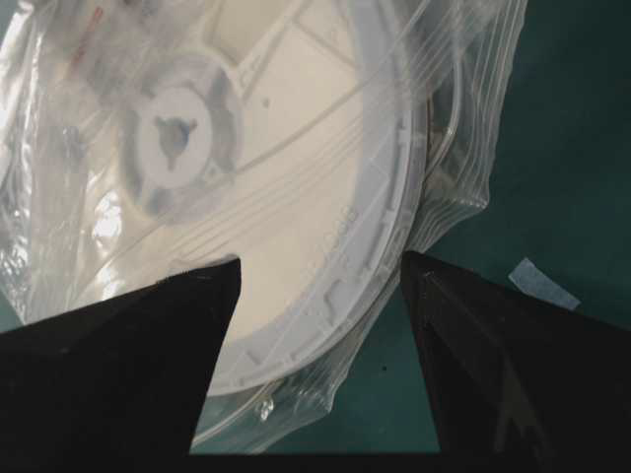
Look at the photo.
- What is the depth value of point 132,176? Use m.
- It's 0.234 m away.
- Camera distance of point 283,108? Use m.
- About 0.197 m.
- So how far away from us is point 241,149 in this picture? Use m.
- That's 0.207 m.
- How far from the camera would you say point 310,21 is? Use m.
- Point 310,21 sits about 0.191 m away.
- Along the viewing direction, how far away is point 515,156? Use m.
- I'd estimate 0.166 m.
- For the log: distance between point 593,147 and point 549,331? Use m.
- Close to 0.084 m.
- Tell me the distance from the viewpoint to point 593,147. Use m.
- I'd say 0.156 m.
